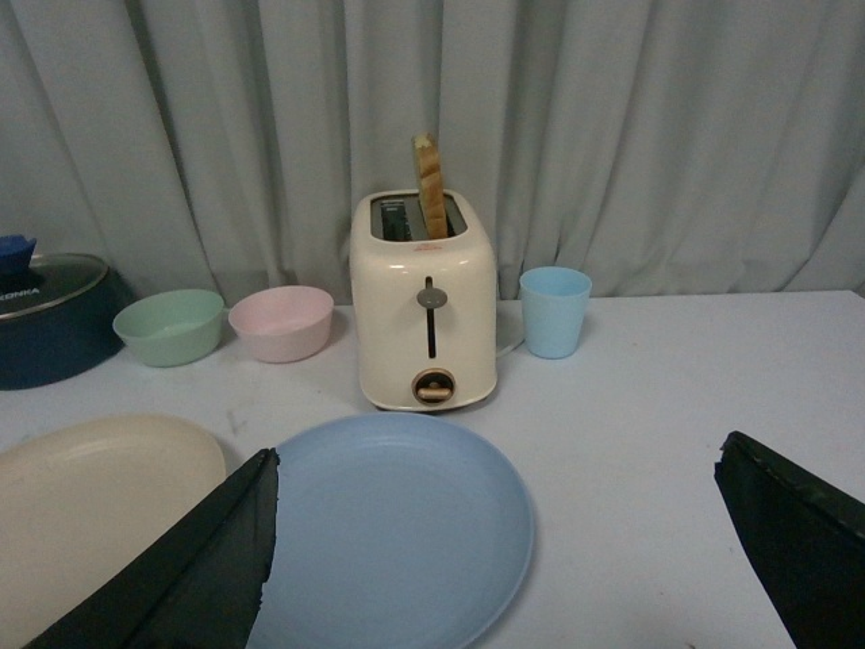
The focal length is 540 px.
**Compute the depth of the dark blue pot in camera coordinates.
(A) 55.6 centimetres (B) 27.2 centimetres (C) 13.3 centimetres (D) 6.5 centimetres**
(A)

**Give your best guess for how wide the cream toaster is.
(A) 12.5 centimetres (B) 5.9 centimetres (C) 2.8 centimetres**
(A)

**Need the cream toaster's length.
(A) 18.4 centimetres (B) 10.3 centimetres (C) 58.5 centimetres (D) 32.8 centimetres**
(A)

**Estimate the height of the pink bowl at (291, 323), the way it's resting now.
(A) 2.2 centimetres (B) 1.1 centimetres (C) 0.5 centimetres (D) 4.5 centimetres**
(D)

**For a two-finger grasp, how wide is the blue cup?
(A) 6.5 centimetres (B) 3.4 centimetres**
(A)

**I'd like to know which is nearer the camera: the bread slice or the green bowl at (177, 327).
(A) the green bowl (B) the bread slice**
(B)

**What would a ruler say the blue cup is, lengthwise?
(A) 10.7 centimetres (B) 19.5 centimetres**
(A)

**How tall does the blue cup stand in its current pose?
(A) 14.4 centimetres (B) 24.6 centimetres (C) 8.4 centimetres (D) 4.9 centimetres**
(C)

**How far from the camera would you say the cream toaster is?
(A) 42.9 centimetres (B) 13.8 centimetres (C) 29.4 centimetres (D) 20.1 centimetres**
(A)

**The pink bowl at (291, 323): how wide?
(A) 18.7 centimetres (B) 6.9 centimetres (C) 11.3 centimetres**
(C)

